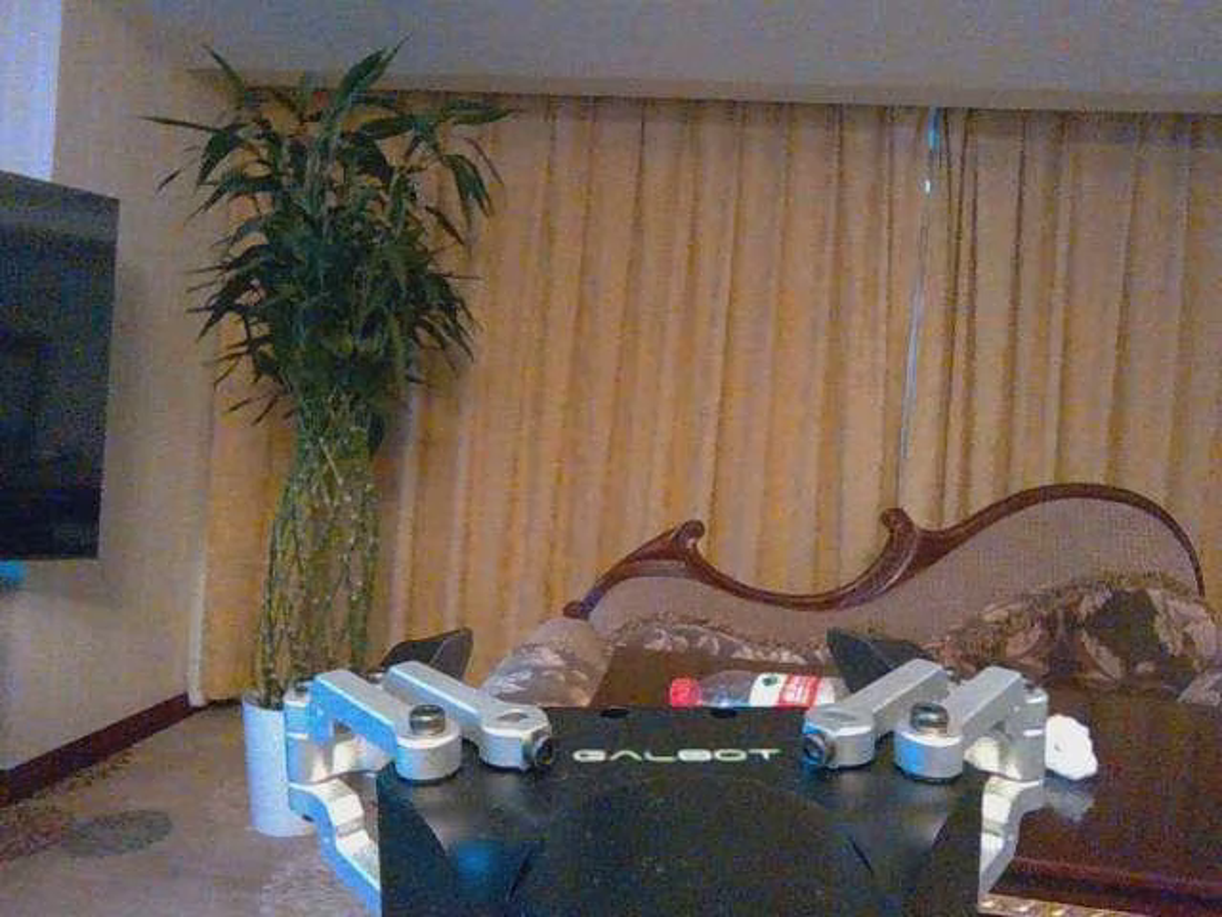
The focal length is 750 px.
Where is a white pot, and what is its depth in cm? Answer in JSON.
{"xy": [260, 744], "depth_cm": 196.1}
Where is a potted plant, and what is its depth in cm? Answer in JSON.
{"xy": [333, 281], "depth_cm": 195.5}
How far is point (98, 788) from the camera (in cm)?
216.5
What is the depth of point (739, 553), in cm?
263.5
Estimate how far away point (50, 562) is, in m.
2.13
